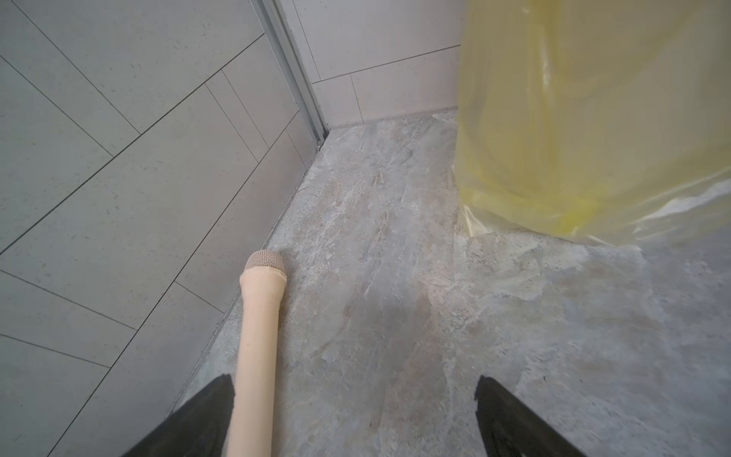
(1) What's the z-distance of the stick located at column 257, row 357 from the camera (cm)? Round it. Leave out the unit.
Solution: 23
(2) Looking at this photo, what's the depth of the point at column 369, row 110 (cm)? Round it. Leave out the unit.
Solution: 49
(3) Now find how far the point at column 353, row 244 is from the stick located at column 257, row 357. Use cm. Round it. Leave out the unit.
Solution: 15
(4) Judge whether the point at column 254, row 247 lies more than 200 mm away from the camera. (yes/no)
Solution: Yes.
